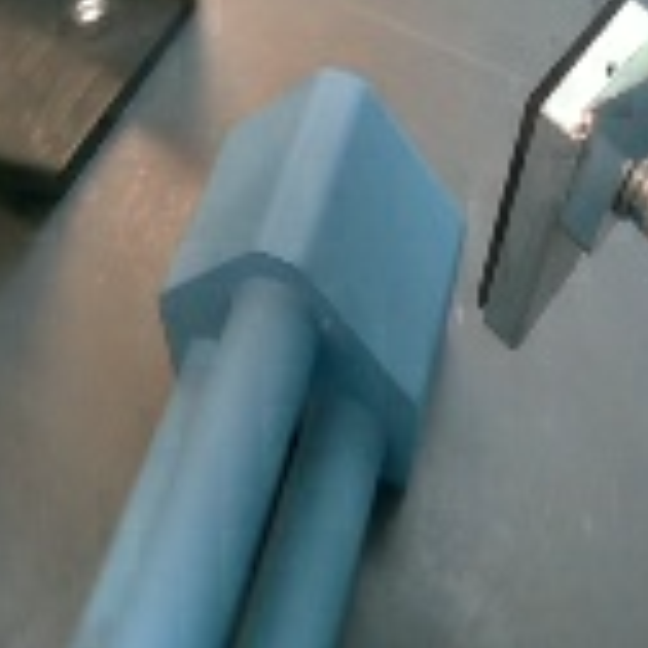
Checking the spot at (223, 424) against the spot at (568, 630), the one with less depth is the spot at (223, 424).
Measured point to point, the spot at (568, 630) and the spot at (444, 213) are 0.075 metres apart.
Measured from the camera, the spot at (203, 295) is 0.175 metres away.
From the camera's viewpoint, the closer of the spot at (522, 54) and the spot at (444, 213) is the spot at (444, 213).
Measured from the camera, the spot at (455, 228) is 0.190 metres away.
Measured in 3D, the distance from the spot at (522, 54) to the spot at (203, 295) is 0.148 metres.
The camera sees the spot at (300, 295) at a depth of 0.160 metres.
